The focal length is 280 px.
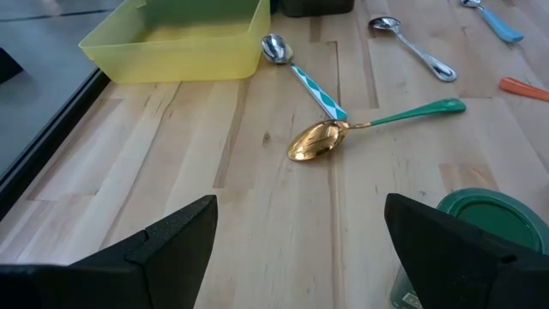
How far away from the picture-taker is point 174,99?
0.387 m

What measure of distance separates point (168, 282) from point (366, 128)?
272 mm

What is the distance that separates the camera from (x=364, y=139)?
29.3cm

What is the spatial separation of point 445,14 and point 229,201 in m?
0.433

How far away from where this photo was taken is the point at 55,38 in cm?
272.1

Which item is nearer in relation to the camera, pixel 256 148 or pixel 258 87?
pixel 256 148

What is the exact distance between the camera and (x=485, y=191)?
0.411ft

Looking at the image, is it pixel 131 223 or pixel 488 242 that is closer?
pixel 488 242

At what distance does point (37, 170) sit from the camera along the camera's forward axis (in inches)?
13.08

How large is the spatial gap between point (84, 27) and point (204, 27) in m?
3.114

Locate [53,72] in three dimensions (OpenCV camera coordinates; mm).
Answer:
(-1849, -700, 2274)

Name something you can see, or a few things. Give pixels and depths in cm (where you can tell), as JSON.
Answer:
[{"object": "green-lidded jar", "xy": [480, 224]}, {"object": "green handle", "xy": [435, 108], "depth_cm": 29.3}]

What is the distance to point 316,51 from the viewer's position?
408mm

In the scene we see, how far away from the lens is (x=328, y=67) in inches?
15.03

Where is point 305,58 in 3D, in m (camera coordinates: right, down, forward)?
(0.042, -0.142, 0.402)

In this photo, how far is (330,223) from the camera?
24.0cm

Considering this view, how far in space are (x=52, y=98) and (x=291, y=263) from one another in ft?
8.259

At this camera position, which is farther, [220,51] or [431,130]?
[220,51]
